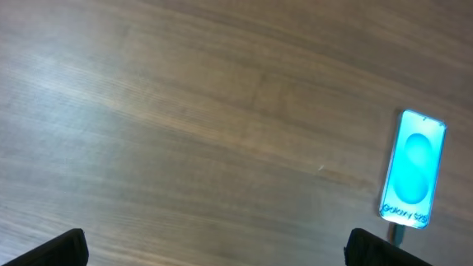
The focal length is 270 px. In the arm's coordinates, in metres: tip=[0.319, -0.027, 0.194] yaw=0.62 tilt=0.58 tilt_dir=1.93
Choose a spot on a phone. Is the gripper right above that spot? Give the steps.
Phone: at (405, 205)
Where the gripper would land: (186, 197)
Offset right in the image ≈ 0.282 m
Offset up in the image ≈ -0.012 m
Image right, in the arm's axes = (cos(yaw), sin(yaw)) = (cos(0.62), sin(0.62)) = (0.814, 0.581)
Image up, in the arm's axes = (-sin(yaw), cos(yaw)) = (-0.581, 0.814)
Move = offset right × image right + offset up × image up = 0.282 × (0.814, 0.581) + (-0.012) × (-0.581, 0.814) = (0.237, 0.154) m
New position = tip + move = (0.319, -0.027) + (0.237, 0.154) = (0.556, 0.127) m
Length of the move = √(0.237² + 0.154²) = 0.283 m
Lined up (within 0.02 m)? 0.283 ≥ 0.02, so no
